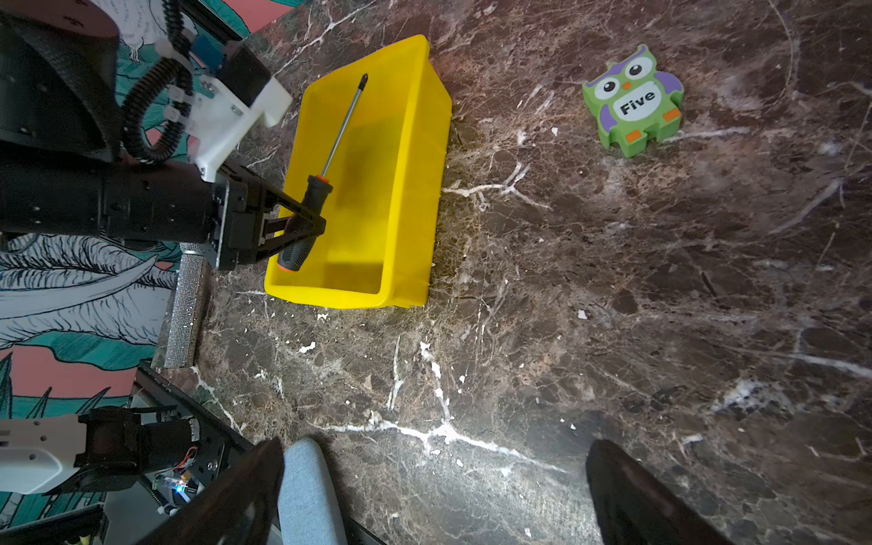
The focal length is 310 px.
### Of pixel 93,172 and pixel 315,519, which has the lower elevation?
pixel 315,519

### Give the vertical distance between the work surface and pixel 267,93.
roughly 161 mm

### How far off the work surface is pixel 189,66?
roughly 204 mm

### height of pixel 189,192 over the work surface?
roughly 182 mm

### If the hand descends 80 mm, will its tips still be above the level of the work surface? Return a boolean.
true

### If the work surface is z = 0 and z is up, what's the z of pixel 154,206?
roughly 197 mm

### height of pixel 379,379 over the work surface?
roughly 0 mm

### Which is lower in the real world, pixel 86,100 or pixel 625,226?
pixel 625,226

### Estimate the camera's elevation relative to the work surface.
roughly 263 mm

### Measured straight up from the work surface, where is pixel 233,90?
roughly 181 mm

